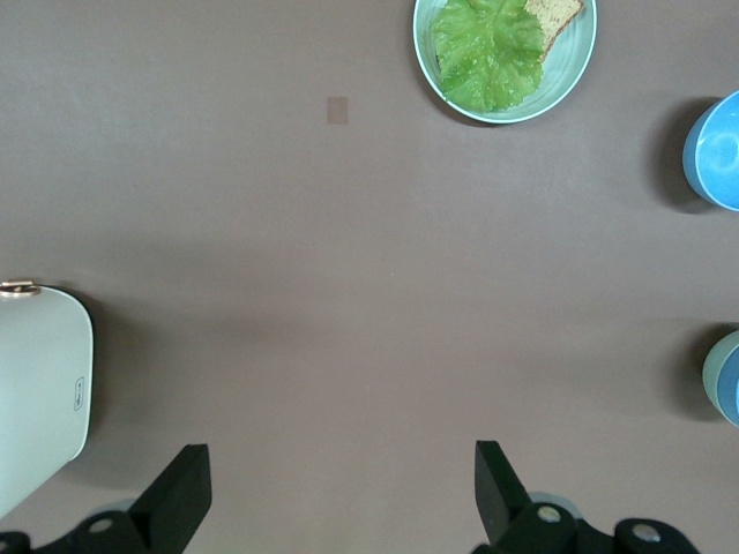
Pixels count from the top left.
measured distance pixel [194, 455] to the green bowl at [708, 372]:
24.8in
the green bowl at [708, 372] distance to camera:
21.7in
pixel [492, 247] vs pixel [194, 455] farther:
pixel [492, 247]
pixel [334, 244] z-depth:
21.3in
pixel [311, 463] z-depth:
23.5in
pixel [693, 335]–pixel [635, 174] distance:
8.8in
